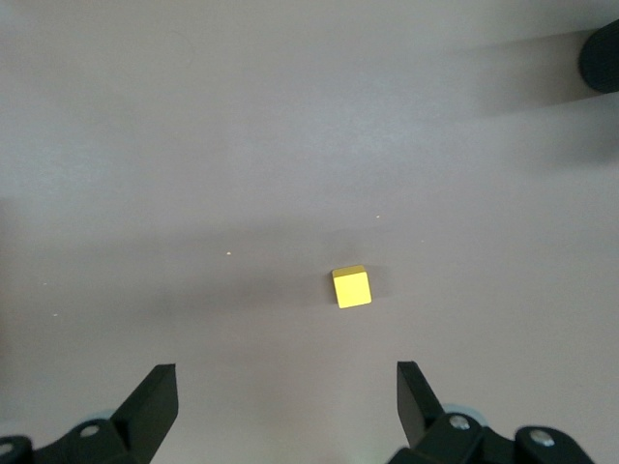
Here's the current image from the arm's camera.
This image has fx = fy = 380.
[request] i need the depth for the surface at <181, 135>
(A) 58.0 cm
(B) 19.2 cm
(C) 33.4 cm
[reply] (A) 58.0 cm
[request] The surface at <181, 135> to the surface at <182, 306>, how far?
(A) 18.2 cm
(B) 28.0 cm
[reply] (B) 28.0 cm
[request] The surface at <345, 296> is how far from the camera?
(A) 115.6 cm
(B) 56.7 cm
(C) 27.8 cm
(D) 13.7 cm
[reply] (B) 56.7 cm
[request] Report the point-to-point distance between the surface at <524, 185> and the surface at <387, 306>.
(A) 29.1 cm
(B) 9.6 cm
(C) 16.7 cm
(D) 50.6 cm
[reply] (A) 29.1 cm
